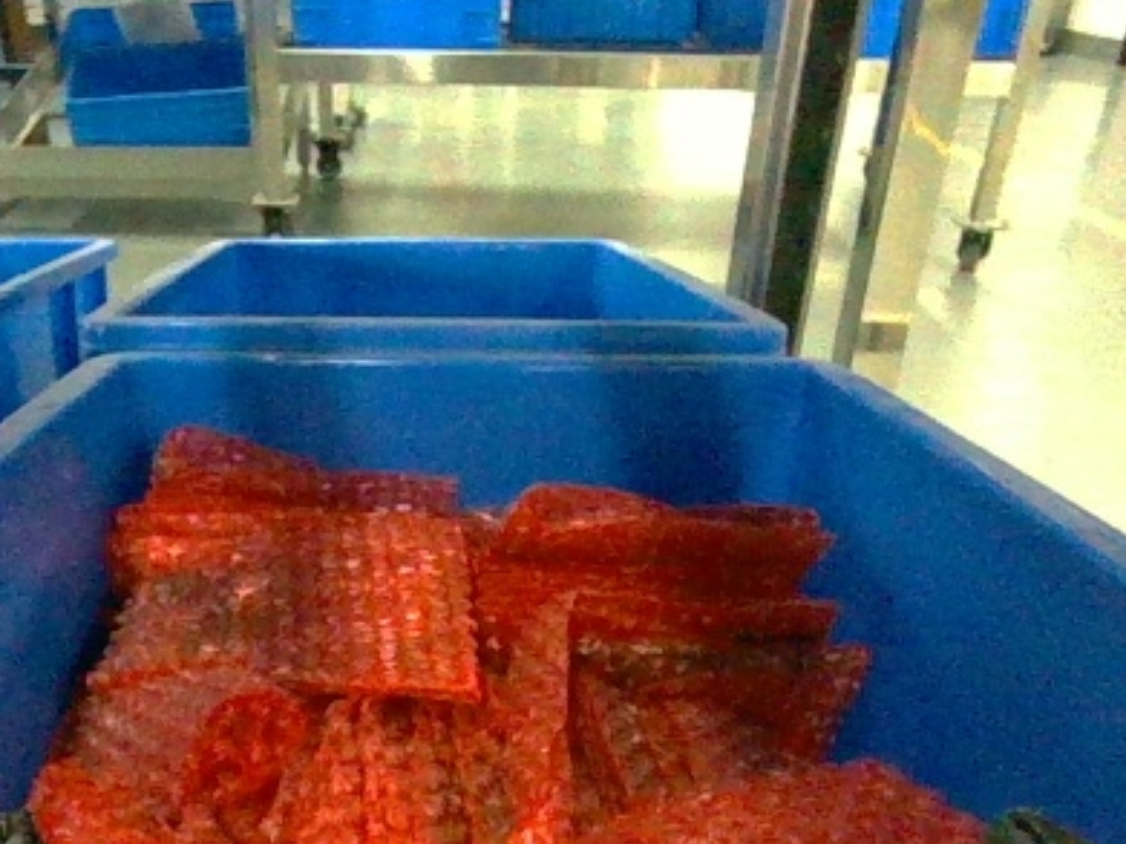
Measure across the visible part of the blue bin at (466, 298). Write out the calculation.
Physical span: about 35.7 cm
Edge pixels: (128, 298), (727, 298)
Span in the image = 727 - 128 = 599 px
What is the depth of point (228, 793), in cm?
33.7
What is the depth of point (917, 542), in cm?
41.6
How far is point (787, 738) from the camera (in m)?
0.448
